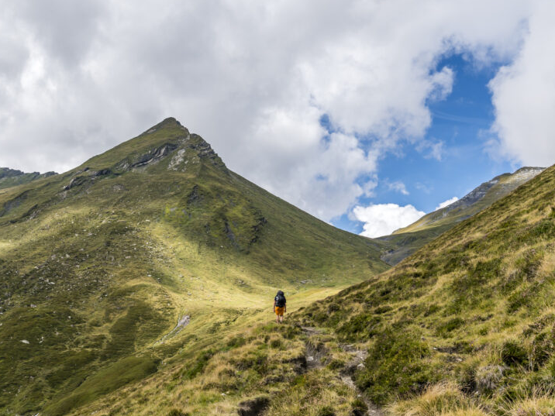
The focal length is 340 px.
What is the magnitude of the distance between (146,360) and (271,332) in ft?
140

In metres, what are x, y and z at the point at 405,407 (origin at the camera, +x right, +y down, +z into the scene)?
(3.64, 5.95, 9.96)

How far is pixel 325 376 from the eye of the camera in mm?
14410

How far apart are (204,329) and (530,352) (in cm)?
6703

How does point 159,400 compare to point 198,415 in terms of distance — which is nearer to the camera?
point 198,415

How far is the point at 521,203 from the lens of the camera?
1281 inches

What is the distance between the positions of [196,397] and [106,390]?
138ft

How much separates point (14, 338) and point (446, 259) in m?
88.3

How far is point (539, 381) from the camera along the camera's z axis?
8875mm

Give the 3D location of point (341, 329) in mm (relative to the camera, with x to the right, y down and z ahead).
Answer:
(4204, 8665, 23699)

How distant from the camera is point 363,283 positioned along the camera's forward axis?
34050 mm

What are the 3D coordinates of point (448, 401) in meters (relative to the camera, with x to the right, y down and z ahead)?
(4.30, 5.07, 8.91)

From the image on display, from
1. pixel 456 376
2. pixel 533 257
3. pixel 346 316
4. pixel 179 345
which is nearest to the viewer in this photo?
pixel 456 376

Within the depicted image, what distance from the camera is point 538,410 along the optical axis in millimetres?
6972

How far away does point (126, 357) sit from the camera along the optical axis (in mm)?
65650

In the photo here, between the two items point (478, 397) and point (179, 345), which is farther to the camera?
point (179, 345)

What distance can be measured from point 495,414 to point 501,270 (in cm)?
1198

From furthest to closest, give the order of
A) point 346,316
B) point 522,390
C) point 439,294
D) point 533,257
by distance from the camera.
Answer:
point 346,316 > point 439,294 > point 533,257 > point 522,390

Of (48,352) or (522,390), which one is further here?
(48,352)

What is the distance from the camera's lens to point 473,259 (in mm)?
22586

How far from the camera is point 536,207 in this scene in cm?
2630

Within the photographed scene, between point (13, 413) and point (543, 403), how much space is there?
74458 millimetres

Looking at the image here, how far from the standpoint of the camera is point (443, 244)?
3411cm
